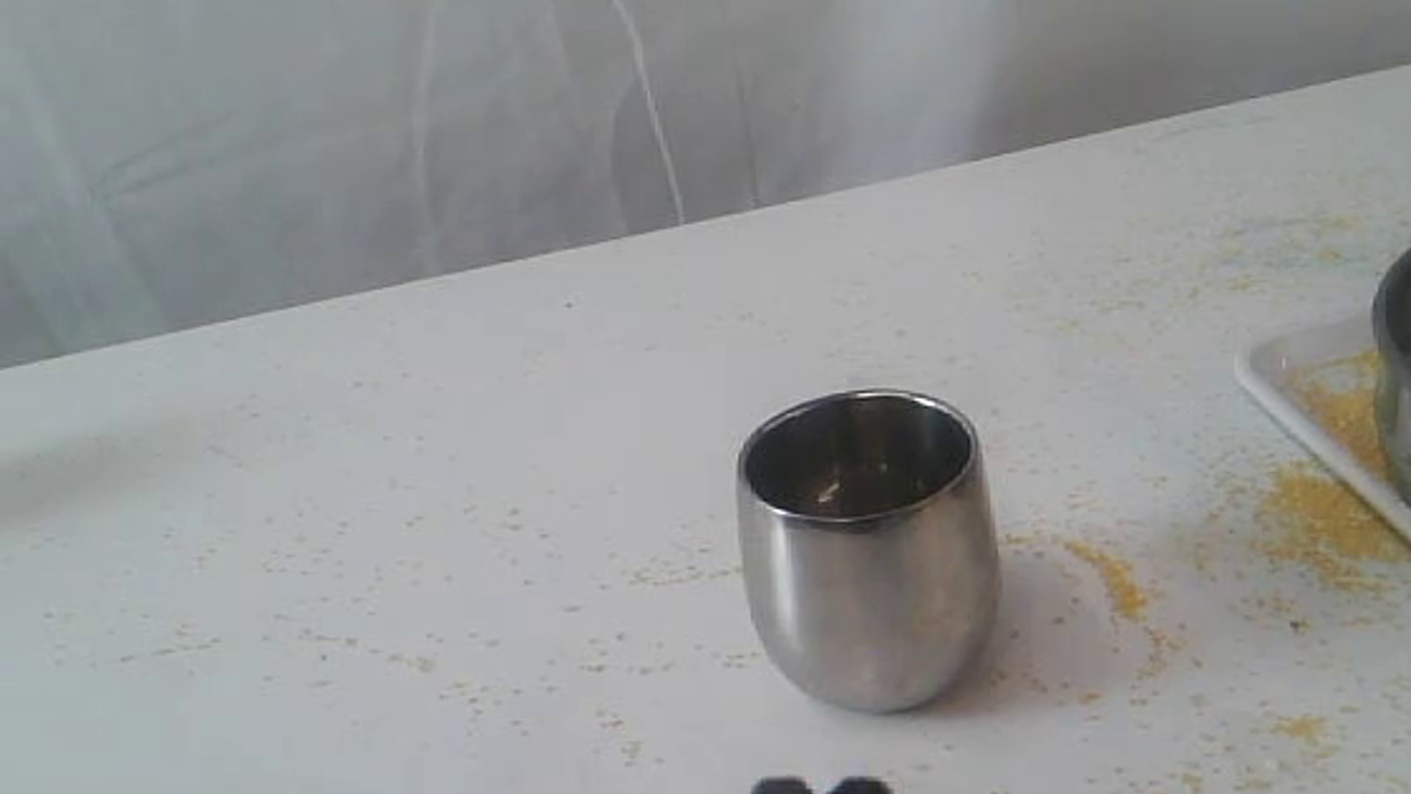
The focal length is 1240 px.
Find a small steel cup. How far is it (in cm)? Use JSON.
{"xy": [920, 545], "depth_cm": 31.2}
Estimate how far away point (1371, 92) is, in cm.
71.5
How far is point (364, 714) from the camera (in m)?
0.386
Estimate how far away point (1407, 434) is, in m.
0.359
